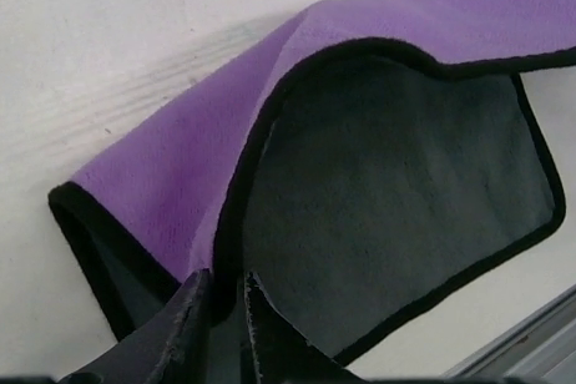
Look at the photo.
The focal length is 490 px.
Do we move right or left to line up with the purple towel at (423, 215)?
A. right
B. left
A
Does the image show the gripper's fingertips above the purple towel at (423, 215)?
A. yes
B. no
B
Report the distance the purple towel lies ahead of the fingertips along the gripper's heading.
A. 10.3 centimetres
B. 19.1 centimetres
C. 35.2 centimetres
A
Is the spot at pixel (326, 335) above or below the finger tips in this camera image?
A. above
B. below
B
